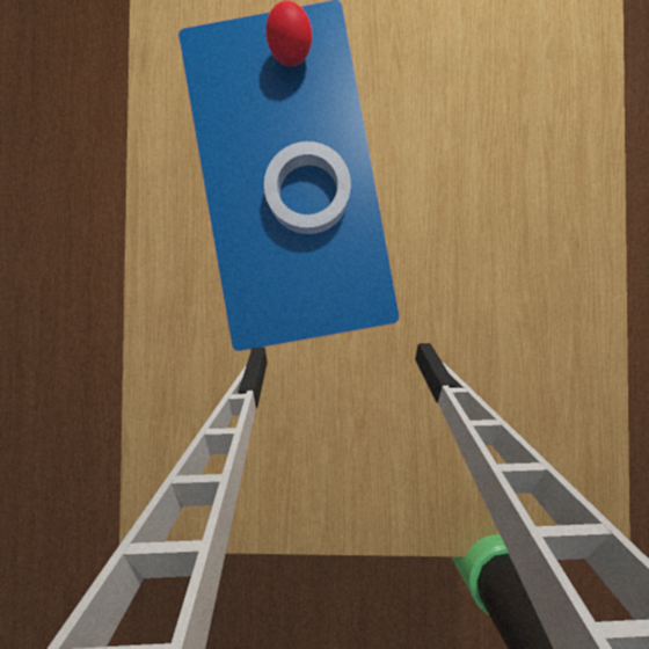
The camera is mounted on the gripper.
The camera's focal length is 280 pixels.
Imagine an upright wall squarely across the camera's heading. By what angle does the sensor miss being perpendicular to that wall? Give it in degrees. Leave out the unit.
1

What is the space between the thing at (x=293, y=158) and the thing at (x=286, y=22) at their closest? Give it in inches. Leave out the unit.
4

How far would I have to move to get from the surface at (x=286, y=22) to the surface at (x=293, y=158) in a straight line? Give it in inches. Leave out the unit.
6

